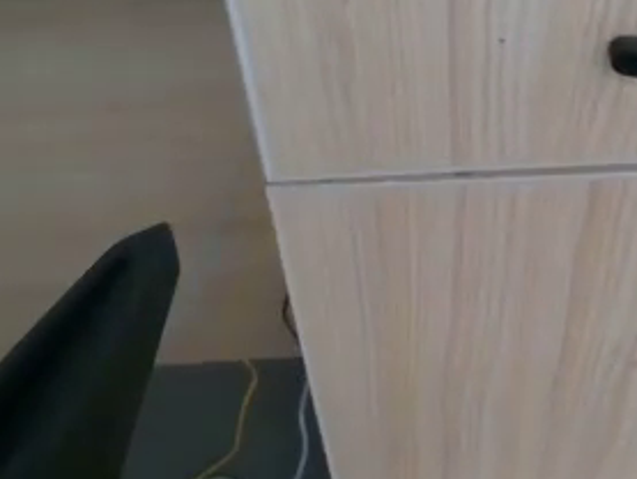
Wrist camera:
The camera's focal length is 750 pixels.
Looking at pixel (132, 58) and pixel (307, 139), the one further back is pixel (132, 58).
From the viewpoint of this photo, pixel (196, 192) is 105.9 centimeters away.
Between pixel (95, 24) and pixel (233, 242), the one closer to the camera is pixel (95, 24).
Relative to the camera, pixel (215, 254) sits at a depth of 114.9 centimeters.
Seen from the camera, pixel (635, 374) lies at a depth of 50.2 centimeters.
